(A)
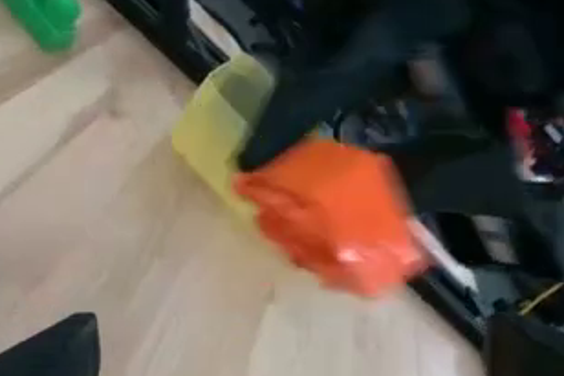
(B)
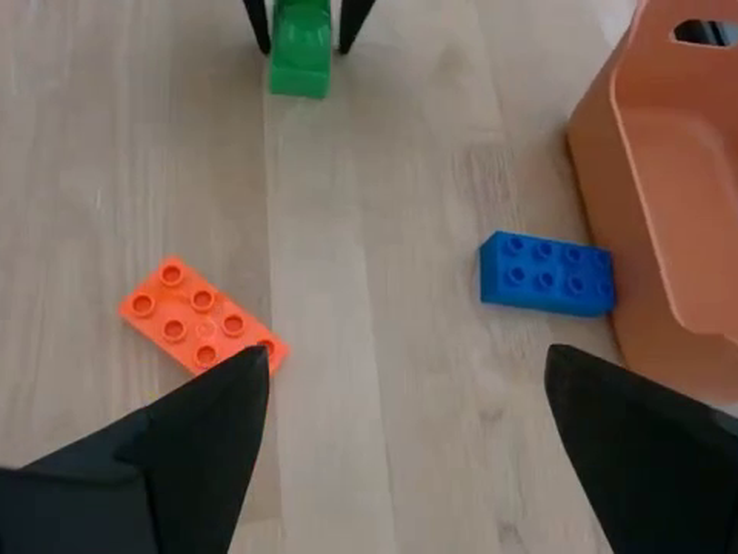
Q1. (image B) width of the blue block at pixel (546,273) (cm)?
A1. 3.5 cm

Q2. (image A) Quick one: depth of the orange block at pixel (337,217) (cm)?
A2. 14.4 cm

